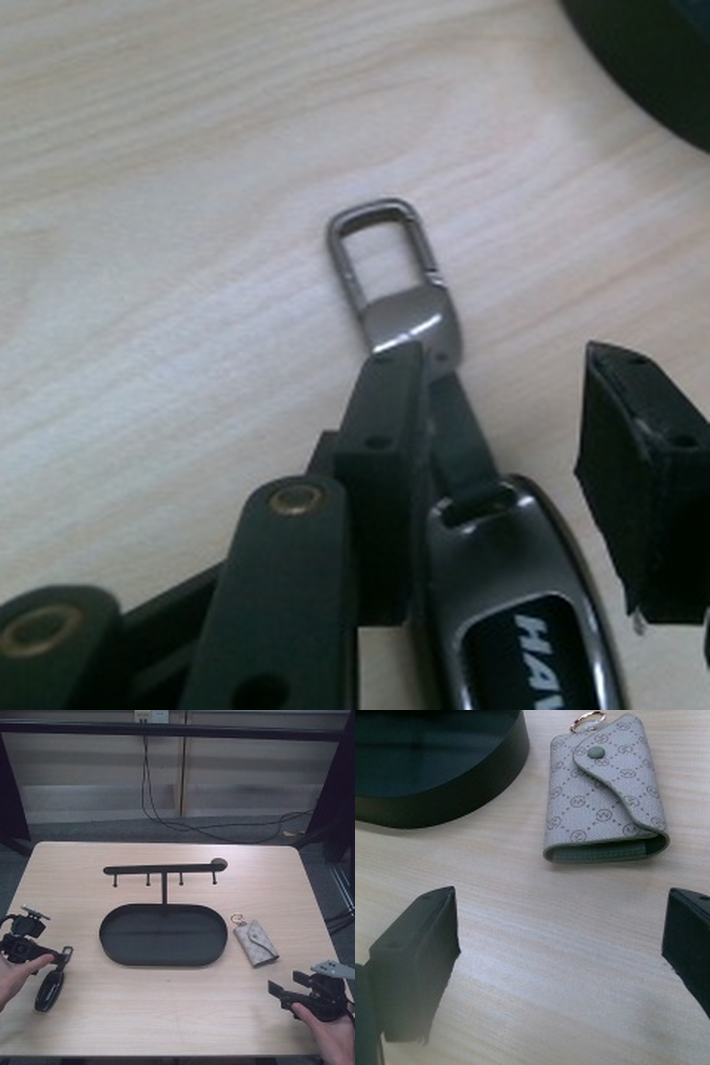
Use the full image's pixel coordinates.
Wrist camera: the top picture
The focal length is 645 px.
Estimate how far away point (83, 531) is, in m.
0.128
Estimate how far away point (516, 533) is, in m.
0.127
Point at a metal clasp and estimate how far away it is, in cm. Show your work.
Location: (389, 258)
Edge pixels: (352, 310), (440, 274)
Apparent size = sqrt((440 - 352)^2 + (310 - 274)^2) = 95 px
Physical size: about 2.1 cm
Distance from the camera = focal length * physical size / apparent size = 645 * 2.1 / 95 = 14.3 cm
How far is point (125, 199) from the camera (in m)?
0.136
